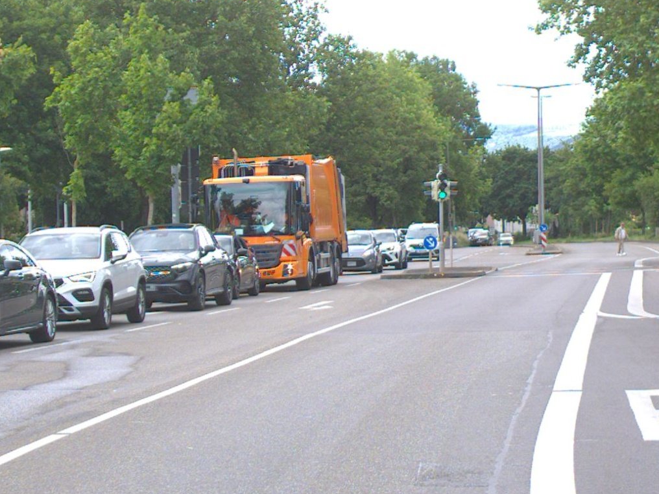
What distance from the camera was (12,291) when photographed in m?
27.2

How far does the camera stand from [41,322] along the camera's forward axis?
28489 mm

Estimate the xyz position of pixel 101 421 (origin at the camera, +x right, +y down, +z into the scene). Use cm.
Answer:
(-165, 125, 1609)

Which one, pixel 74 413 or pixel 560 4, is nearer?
pixel 74 413

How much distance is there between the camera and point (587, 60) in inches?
2957

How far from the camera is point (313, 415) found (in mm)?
16614

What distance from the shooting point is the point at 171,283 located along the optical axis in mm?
40939

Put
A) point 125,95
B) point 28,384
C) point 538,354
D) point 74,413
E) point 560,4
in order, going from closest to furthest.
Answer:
point 74,413, point 28,384, point 538,354, point 125,95, point 560,4

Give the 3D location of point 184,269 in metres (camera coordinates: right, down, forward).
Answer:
(-2.69, 0.41, 41.16)

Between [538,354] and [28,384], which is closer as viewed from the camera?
[28,384]

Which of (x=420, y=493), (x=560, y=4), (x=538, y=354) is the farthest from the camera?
(x=560, y=4)

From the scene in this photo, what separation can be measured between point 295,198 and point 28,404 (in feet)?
123

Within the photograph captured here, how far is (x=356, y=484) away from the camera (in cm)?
1232

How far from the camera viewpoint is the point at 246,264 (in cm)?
4467

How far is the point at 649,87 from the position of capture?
70.1 m

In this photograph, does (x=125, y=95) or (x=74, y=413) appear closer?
(x=74, y=413)

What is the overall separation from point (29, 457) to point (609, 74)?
6240 cm

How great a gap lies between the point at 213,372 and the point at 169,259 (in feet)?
65.2

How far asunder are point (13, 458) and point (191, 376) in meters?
6.98

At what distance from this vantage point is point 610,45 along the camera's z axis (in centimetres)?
7400

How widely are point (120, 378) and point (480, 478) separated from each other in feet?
28.0

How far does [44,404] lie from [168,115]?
44.7 meters

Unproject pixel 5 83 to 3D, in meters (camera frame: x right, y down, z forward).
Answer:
(-6.73, -3.37, 46.17)
